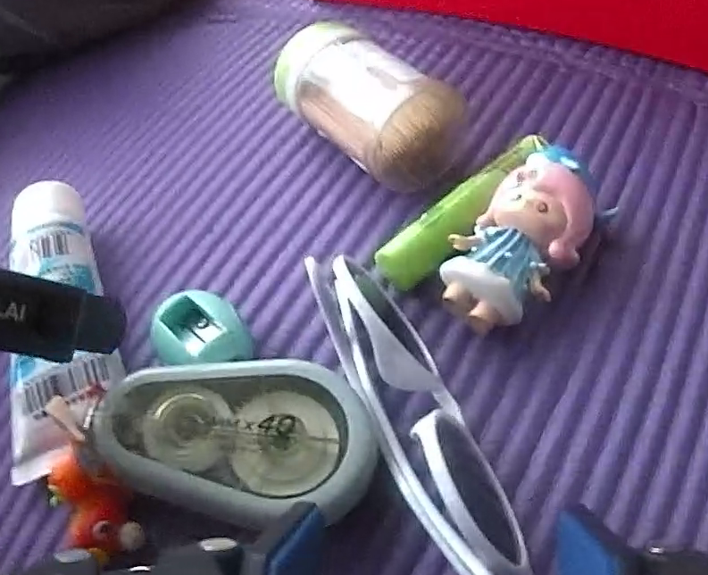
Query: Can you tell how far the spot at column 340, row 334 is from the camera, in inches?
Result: It's 8.4 in away.
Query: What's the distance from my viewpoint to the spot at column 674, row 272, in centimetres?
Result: I'd estimate 21.2 cm.
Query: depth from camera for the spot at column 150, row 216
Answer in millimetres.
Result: Estimated at 282 mm.
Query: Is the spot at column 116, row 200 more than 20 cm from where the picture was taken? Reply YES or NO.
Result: YES.
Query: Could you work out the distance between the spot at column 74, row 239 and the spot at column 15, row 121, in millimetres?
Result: 187 mm or so.
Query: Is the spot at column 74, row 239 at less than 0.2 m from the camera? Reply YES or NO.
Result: NO.
